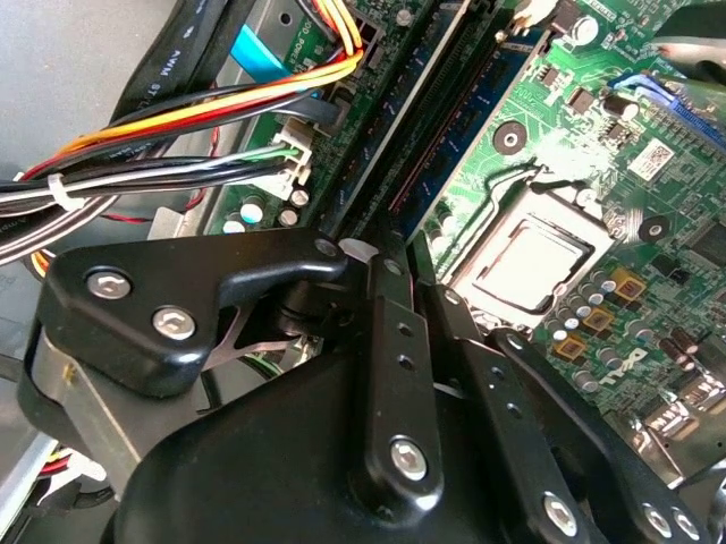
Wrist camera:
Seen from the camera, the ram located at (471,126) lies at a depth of 13.7 centimetres.
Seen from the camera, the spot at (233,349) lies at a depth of 10.2 centimetres.
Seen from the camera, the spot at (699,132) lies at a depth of 15.3 centimetres.
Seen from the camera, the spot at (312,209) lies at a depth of 16.2 centimetres.
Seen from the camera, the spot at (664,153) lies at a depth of 16.2 centimetres.
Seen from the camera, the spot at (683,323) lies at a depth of 20.5 centimetres.
